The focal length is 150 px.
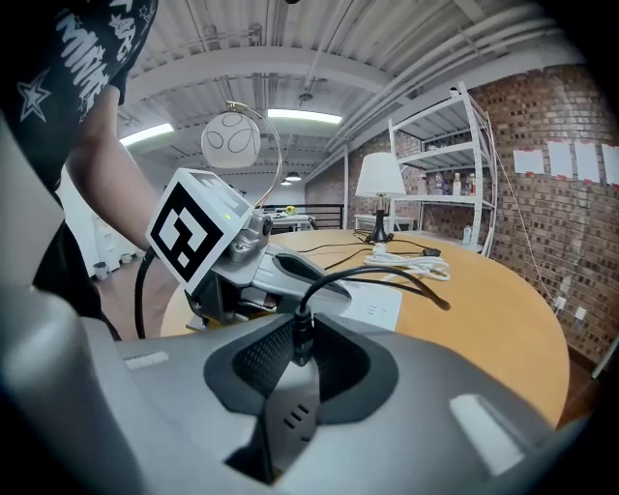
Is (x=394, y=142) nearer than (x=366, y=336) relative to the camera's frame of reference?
No

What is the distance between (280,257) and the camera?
15.3cm

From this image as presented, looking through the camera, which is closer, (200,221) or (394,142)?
(200,221)

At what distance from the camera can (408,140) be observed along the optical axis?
152.2cm

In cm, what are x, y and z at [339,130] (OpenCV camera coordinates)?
(62.2, -228.8, 243.9)

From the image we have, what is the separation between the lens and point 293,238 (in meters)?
0.638

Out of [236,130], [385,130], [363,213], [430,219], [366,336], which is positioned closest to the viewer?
[366,336]

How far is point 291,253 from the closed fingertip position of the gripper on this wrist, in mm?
73

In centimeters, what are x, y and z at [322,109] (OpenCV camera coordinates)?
(25.1, -246.5, 209.3)

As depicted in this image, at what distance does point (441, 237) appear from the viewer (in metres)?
1.136

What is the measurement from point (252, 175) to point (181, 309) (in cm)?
547.1

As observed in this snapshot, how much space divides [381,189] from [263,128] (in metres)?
3.117

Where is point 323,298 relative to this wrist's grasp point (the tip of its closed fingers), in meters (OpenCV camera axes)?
(0.019, -0.007, 0.013)

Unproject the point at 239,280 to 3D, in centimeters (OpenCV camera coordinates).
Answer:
(-4.6, 2.4, 9.0)

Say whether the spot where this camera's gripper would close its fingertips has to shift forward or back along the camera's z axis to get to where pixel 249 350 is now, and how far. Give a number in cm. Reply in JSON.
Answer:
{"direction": "back", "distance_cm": 4.6}

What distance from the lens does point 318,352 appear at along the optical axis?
9.5 centimetres

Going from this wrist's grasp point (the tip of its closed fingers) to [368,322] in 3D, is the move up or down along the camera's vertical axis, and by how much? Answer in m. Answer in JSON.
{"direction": "down", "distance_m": 0.026}

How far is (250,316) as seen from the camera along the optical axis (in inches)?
4.85

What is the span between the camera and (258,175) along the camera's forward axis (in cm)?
469.8

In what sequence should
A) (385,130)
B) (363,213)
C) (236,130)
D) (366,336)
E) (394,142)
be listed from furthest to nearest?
(363,213)
(385,130)
(394,142)
(236,130)
(366,336)

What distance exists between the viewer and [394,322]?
0.126 metres

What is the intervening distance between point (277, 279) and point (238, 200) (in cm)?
8.1

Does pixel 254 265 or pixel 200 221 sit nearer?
pixel 200 221

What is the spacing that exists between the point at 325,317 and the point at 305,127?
3.380 m

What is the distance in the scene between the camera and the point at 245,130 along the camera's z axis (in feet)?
0.699

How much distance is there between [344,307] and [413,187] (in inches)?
86.14

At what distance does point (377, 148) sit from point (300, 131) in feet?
5.251
